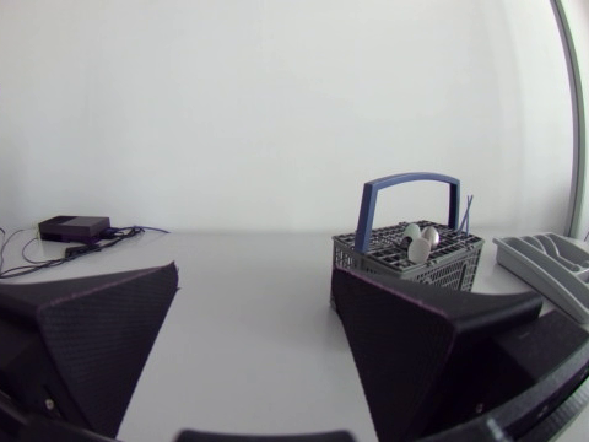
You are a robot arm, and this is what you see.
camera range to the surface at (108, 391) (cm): 5
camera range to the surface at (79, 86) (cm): 65
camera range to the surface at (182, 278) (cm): 52
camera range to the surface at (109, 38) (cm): 62
